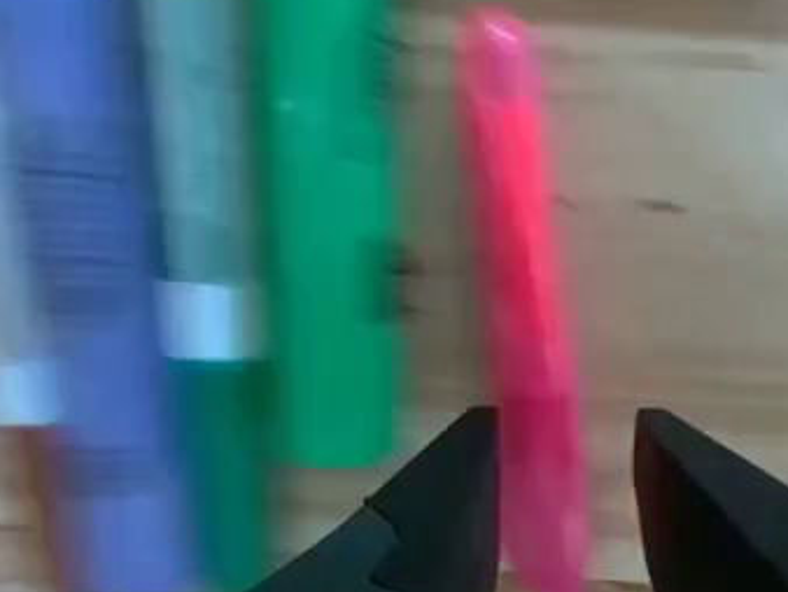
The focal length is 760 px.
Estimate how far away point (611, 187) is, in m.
0.11
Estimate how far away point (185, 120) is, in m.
0.11
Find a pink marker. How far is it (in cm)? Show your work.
Position in the image: (532, 355)
Opposite edges: (485, 309), (564, 302)
Apparent span = √((564 - 485)² + (309 - 302)²) = 79 px
Real span ≈ 1.2 cm
Distance from the camera = focal length · real span / apparent span = 760 · 1.2 / 79 = 11.5 cm
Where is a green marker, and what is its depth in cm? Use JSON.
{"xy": [206, 273], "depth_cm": 11.3}
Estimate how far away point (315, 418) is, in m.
0.12
